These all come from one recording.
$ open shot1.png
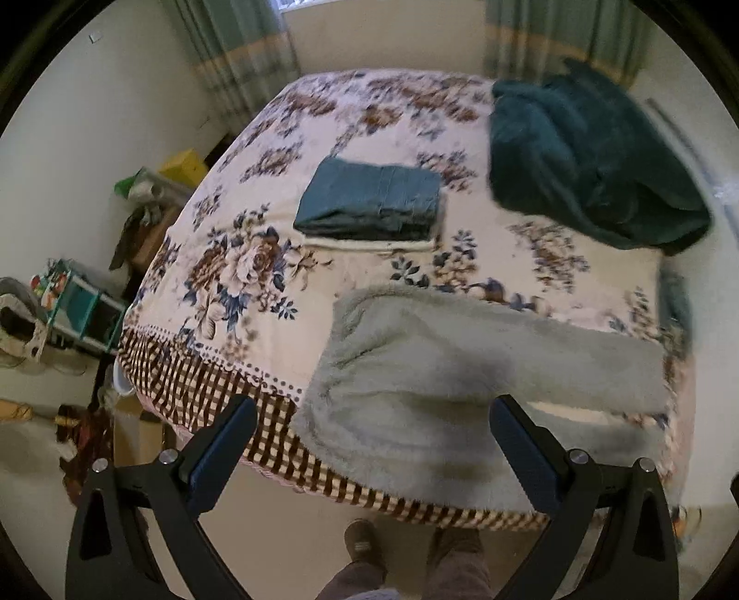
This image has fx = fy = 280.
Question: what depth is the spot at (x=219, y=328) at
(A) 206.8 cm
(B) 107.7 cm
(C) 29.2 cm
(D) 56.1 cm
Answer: D

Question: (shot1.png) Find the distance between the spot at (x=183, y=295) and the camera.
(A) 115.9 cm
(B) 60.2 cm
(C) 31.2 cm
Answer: B

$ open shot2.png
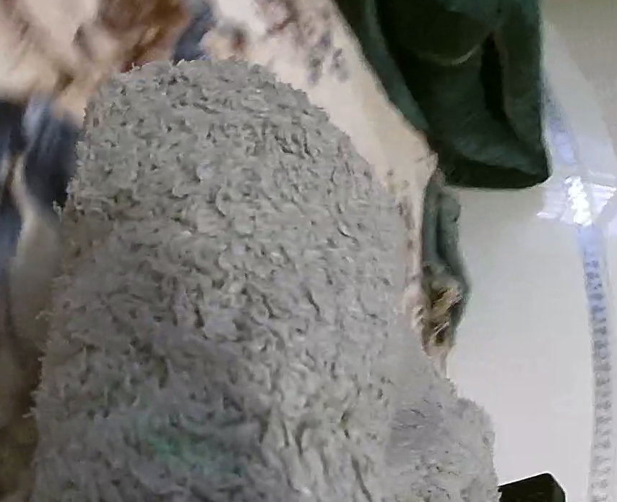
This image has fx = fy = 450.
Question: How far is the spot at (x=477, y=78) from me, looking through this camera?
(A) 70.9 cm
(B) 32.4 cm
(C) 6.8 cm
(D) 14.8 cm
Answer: A

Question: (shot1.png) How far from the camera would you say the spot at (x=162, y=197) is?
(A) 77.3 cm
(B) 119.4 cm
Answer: B

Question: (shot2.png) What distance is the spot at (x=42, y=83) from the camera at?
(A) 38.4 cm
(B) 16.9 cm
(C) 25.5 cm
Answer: B

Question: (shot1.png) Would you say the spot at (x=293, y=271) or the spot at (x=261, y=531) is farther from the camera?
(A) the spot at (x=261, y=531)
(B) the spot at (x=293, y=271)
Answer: A

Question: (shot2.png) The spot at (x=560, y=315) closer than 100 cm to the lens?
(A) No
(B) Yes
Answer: B

